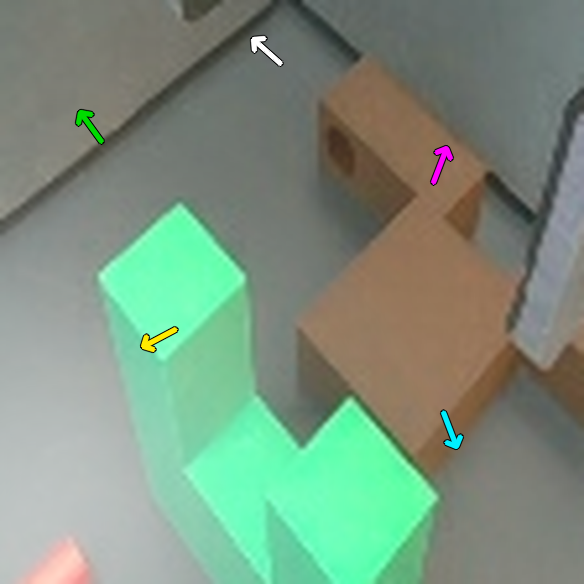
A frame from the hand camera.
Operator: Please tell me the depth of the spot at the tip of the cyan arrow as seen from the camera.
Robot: 31.5 centimetres, roughly.
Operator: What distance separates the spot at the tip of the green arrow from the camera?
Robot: Depth: 38.1 centimetres.
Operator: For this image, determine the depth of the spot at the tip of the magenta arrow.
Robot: 34.8 centimetres.
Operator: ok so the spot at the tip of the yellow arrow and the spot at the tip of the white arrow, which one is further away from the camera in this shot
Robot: the spot at the tip of the white arrow
